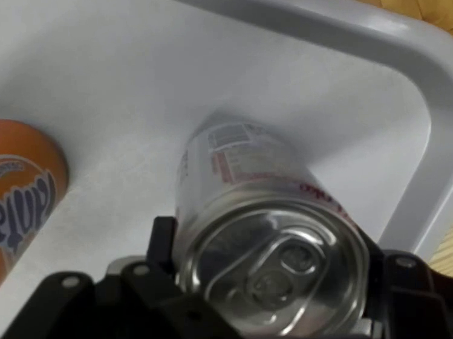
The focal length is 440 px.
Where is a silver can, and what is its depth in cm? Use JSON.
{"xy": [270, 252], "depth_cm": 13.4}
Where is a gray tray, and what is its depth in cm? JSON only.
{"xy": [90, 58], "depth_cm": 21.0}
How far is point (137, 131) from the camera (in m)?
0.222
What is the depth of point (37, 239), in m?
0.250
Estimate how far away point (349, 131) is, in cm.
21.5
